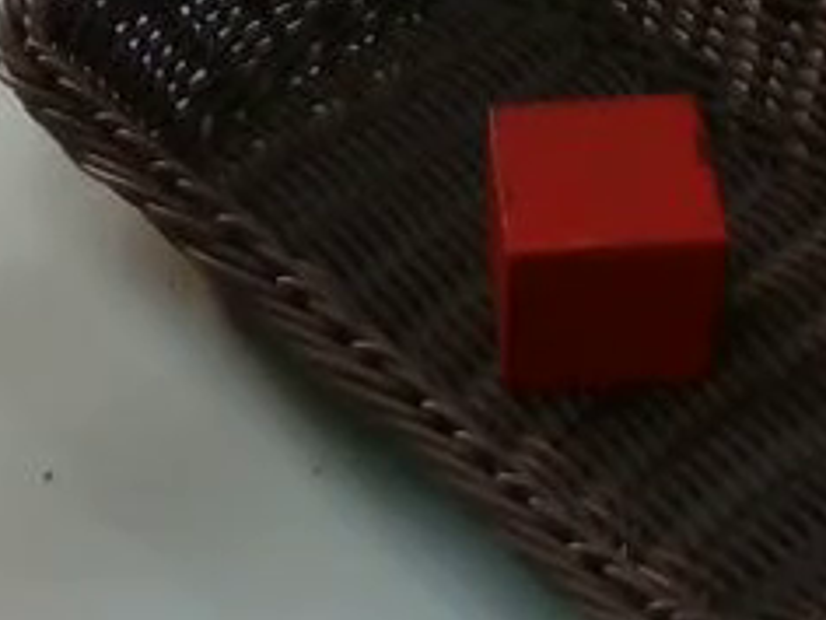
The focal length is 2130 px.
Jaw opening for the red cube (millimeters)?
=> 52 mm.
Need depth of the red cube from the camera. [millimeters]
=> 478 mm.
